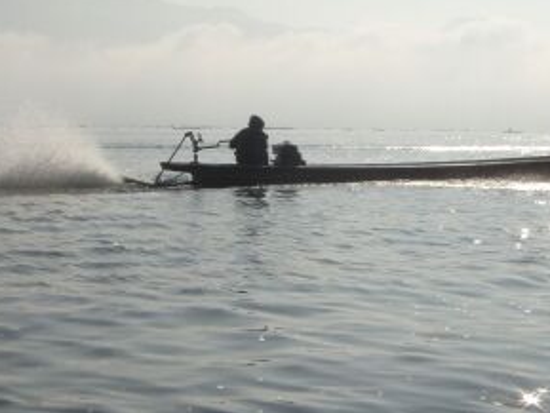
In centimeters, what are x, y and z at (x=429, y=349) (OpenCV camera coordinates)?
(139, 129, 904)

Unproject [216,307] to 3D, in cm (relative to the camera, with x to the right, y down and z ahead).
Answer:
(-65, 113, 1145)

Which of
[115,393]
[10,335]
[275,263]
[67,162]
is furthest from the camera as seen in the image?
[67,162]

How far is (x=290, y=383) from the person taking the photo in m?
7.77

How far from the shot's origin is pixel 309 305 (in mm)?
11641

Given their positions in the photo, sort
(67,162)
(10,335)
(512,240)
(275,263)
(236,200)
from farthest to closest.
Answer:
1. (67,162)
2. (236,200)
3. (512,240)
4. (275,263)
5. (10,335)

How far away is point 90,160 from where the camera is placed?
3508cm

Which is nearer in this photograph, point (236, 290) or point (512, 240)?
point (236, 290)

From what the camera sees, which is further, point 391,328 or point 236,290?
point 236,290

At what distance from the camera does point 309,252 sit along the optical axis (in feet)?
55.6

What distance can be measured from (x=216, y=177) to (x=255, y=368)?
24.3 meters

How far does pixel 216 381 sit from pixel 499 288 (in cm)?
595

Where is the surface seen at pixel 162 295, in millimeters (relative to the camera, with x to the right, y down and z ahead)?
(-1331, 1070, 12316)

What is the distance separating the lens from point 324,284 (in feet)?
43.7

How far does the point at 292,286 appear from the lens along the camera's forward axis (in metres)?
13.2

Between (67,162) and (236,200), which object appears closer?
(236,200)

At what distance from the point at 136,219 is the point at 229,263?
775 cm

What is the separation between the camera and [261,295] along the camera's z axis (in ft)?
40.5

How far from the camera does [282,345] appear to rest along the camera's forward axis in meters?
9.30

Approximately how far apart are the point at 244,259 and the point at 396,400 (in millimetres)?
8828

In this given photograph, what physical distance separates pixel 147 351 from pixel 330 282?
4.80m

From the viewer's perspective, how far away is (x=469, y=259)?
52.0 ft

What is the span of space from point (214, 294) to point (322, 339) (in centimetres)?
316
